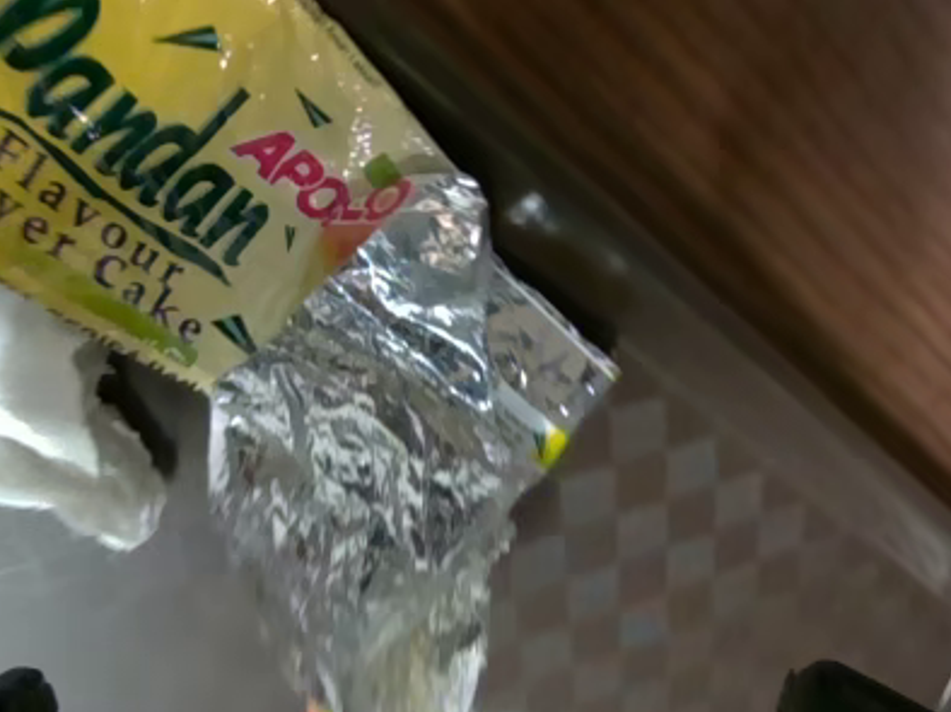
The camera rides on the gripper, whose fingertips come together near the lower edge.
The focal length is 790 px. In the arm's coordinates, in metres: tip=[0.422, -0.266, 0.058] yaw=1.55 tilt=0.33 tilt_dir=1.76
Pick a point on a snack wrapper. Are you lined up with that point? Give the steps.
Snack wrapper: at (155, 150)
Going straight down, the gripper lands at: (336, 552)
Offset right in the image ≈ -0.022 m
Offset up in the image ≈ 0.062 m
Image right, in the arm's axes = (cos(yaw), sin(yaw)) = (cos(1.55), sin(1.55)) = (0.021, 1.000)
Image up, in the arm's axes = (-sin(yaw), cos(yaw)) = (-1.000, 0.021)
Move = offset right × image right + offset up × image up = -0.022 × (0.021, 1.000) + 0.062 × (-1.000, 0.021) = (-0.062, -0.021) m
Target = tip + move = (0.422, -0.266) + (-0.062, -0.021) = (0.360, -0.287) m
Distance to move = √((-0.062)² + (-0.021)²) = 0.065 m
Lined up (within 0.02 m)? 0.065 ≥ 0.02, so no
